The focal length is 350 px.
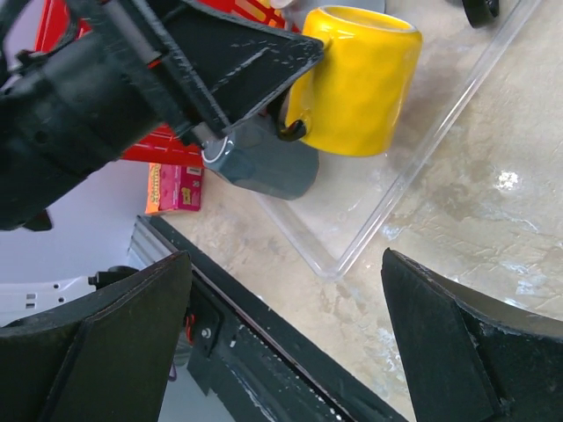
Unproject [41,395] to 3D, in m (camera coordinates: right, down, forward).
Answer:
(-0.045, 0.033, 0.063)

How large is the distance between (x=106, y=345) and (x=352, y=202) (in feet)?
0.974

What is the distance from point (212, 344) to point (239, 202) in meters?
0.202

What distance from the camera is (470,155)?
276mm

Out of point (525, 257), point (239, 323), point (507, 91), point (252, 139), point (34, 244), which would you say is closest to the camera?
point (525, 257)

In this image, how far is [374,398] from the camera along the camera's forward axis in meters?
0.308

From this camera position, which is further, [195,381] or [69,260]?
[69,260]

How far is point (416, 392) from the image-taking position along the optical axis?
10.8 cm

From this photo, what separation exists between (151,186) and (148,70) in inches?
20.09

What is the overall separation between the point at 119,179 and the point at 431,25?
62.4 centimetres

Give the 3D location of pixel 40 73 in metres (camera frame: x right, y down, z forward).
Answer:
(-0.117, -0.067, 0.161)

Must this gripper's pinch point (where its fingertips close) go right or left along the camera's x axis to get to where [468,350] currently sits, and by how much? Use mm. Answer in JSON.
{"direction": "right", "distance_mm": 42}

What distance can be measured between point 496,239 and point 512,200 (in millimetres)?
30

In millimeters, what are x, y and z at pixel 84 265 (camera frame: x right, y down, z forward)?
(-427, 104, 716)

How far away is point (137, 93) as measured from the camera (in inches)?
6.69

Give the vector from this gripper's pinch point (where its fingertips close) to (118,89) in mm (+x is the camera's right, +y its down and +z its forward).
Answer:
(-81, -79, 16)

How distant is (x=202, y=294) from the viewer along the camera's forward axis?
1.700 feet

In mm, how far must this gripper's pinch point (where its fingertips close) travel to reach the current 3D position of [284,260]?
268

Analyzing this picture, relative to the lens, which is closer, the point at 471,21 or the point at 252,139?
the point at 471,21

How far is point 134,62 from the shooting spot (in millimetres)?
155

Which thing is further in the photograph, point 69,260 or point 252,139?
point 69,260

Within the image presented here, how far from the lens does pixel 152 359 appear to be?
0.353 ft

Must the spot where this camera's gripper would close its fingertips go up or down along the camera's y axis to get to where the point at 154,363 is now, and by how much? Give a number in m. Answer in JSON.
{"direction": "down", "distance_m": 0.029}

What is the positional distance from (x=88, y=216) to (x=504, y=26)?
726 mm

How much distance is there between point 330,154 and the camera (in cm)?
38.5

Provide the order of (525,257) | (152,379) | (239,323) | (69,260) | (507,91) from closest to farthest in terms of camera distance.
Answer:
(152,379) → (525,257) → (507,91) → (239,323) → (69,260)

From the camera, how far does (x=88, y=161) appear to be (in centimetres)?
18.0
